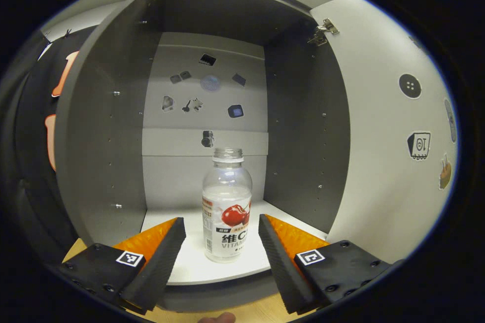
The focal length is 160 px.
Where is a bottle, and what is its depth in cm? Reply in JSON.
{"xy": [226, 205], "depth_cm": 16.9}
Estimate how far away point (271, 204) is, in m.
0.412
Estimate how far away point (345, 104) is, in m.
0.204
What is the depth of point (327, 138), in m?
0.250
